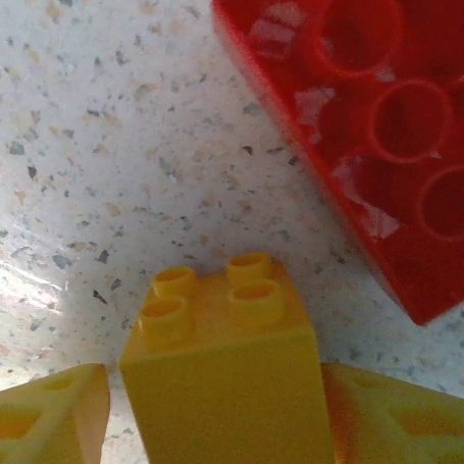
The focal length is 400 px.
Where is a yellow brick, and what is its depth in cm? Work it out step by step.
Position in the image: (220, 363)
Opposite edges: (127, 390), (318, 360)
Apparent span = √((318 − 127)² + (390 − 360)²) = 193 px
True span ≈ 3.2 cm
Distance from the camera = focal length × true span ÷ apparent span = 400 × 3.2 ÷ 193 = 6.6 cm
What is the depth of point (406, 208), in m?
0.066
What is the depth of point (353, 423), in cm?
7.0
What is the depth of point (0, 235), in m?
0.091
